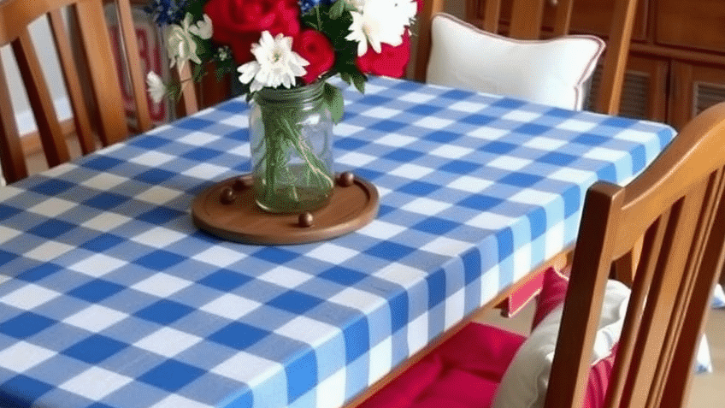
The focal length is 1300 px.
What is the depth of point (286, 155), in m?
1.854
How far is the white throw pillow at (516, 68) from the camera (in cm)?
259.6
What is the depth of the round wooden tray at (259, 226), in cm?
185.8
